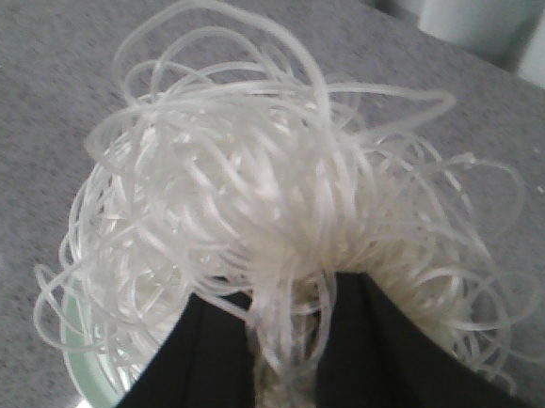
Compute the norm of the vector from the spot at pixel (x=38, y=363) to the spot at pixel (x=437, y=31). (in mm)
457 mm
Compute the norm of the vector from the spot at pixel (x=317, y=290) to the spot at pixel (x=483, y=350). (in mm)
270 mm
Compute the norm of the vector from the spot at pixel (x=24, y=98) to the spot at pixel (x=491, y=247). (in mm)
454 mm
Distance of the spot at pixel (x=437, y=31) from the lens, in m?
0.461 m
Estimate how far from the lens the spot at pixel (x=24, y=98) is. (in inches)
18.4 in
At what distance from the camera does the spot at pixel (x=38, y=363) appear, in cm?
34.4 cm
